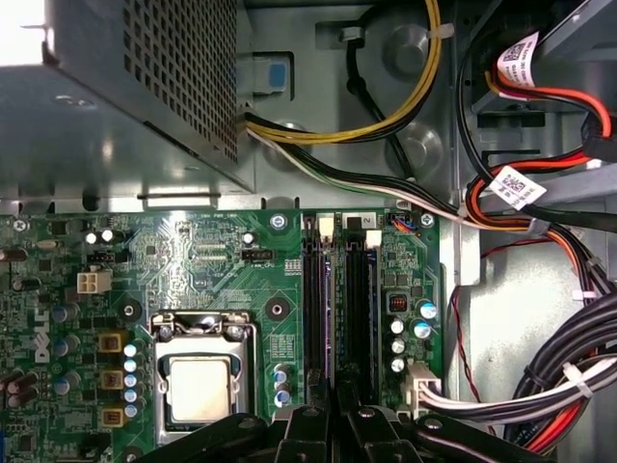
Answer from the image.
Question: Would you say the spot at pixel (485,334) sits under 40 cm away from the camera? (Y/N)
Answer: Y.

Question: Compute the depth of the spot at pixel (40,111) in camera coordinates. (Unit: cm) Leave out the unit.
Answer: 7

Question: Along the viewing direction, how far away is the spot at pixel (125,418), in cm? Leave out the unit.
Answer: 19

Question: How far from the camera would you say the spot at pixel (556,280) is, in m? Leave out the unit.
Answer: 0.20

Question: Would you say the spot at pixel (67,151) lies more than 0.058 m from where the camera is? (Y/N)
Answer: Y.

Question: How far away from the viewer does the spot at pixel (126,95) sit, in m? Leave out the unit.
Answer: 0.07

